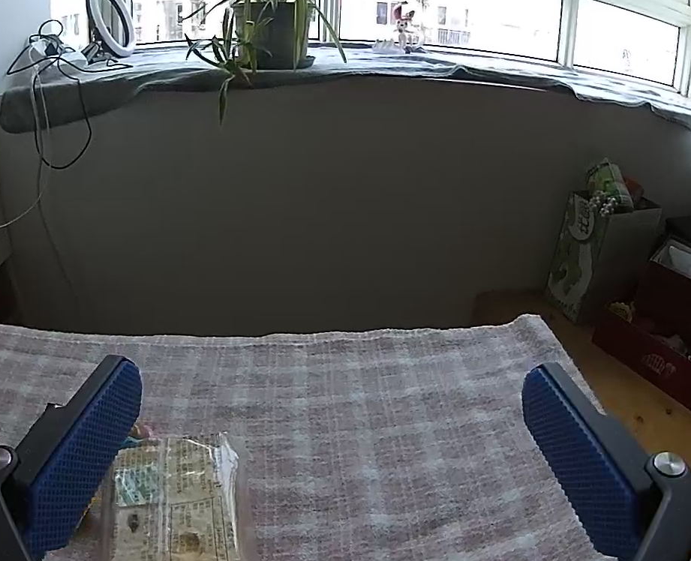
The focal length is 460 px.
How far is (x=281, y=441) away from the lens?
0.325 meters

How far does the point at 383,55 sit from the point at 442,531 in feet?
3.164

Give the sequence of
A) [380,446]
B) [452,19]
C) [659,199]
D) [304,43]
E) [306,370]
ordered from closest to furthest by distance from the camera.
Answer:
[380,446], [306,370], [304,43], [659,199], [452,19]

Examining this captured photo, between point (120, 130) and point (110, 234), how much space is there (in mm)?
194

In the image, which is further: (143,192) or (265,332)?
(265,332)

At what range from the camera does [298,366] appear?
395mm

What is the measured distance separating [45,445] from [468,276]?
0.893m

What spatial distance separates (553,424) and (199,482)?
0.712 ft

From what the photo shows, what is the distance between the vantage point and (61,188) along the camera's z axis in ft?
2.296

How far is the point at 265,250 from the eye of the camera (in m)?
0.811

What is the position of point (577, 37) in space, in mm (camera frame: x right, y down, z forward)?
(904, -899, 1427)

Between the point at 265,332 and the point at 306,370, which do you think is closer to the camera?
the point at 306,370

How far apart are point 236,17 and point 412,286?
1.907 feet

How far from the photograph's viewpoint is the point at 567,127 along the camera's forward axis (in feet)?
2.543

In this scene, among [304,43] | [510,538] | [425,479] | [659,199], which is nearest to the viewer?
[510,538]

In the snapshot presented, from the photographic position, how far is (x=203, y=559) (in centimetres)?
20.6

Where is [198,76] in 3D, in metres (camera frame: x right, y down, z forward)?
(-0.233, -0.319, 0.653)

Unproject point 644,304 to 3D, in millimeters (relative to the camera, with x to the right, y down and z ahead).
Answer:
(556, 58, 731)

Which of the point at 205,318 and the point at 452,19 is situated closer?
the point at 205,318

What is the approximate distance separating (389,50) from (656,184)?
2.666ft

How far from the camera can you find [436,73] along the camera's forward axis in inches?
28.36

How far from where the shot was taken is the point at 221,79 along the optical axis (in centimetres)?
66.2

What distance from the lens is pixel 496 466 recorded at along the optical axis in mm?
308
